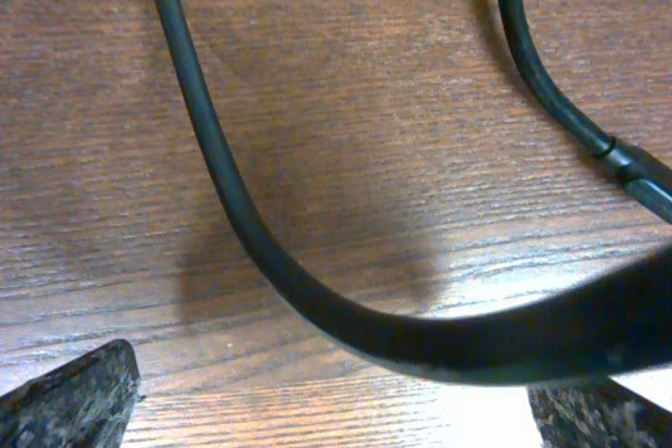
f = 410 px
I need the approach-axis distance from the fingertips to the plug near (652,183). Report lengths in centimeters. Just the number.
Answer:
3.8
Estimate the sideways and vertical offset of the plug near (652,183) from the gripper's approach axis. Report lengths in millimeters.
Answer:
right: 89, up: 32
